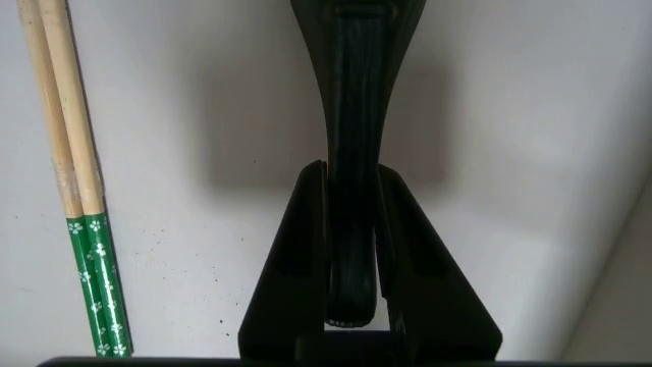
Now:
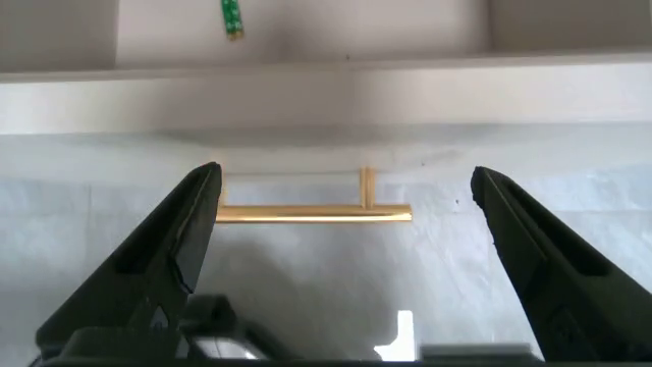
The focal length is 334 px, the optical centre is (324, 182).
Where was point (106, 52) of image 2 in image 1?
out of view
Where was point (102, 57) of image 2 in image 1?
out of view
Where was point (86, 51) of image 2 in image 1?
out of view
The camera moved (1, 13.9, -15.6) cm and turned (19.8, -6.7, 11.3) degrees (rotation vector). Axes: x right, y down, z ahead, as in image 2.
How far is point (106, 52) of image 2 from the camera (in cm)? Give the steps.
Match in image 1: out of view, so can't triangulate
Estimated depth ≈ 30.3 cm
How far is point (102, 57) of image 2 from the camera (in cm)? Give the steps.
Match in image 1: out of view, so can't triangulate
Estimated depth ≈ 29.6 cm
